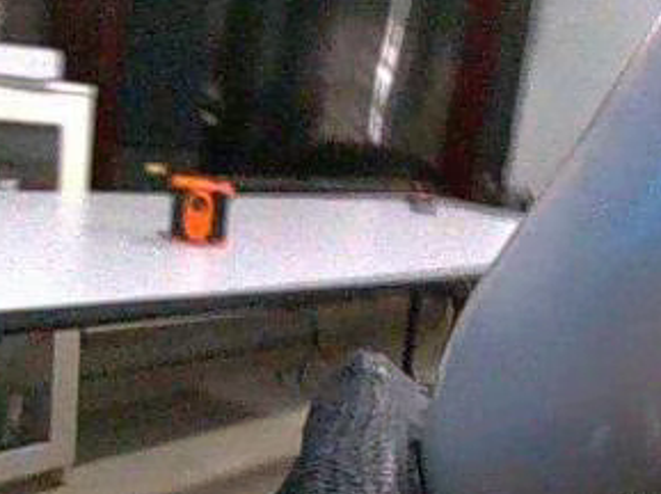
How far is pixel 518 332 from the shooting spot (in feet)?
0.228

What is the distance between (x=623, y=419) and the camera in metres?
0.066

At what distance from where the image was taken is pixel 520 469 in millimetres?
69

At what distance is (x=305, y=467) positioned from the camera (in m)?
0.075

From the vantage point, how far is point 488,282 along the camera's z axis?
7.5cm

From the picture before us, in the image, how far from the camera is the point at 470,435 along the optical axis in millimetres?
72

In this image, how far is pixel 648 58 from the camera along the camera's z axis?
6.9cm

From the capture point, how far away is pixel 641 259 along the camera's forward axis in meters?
0.065
